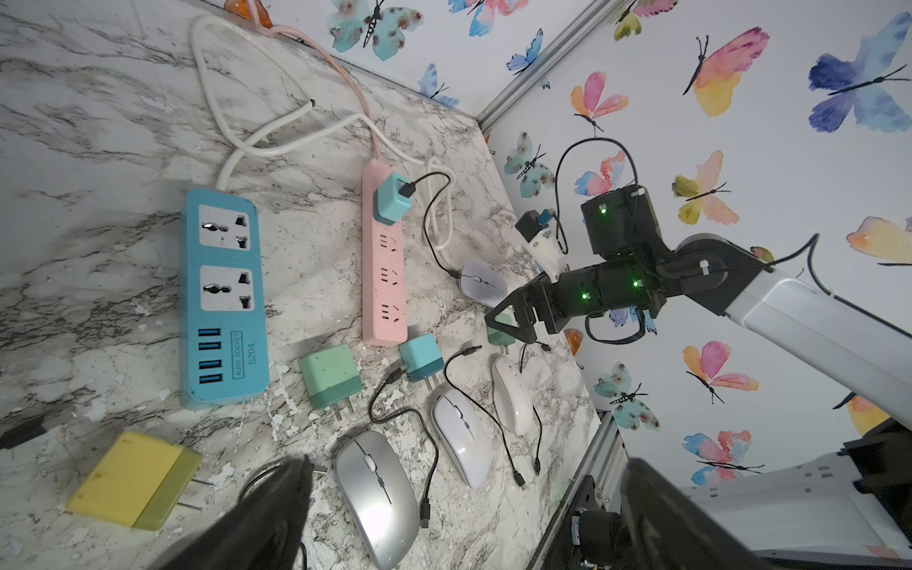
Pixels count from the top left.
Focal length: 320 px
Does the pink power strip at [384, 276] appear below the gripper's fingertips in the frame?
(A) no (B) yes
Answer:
A
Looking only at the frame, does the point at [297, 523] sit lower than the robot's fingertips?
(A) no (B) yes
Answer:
B
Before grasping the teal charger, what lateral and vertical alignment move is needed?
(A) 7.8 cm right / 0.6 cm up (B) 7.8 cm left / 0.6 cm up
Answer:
B
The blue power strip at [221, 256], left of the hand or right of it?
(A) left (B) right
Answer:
A
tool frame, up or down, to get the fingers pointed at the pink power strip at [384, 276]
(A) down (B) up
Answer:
A
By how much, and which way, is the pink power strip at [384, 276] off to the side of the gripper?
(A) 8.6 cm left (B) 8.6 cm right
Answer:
A
